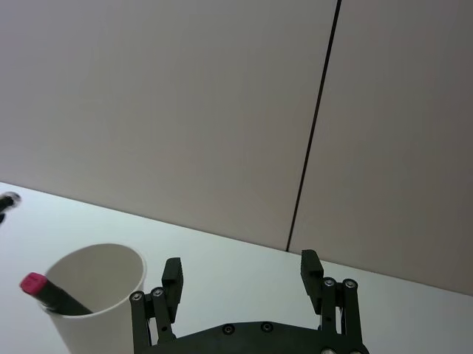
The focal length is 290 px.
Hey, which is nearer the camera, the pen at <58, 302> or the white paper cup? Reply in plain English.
Looking at the pen at <58, 302> and the white paper cup, what sits nearer the lens is the pen.
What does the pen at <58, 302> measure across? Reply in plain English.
A gripper closing on the pen at <58, 302> needs an opening of about 0.7in.
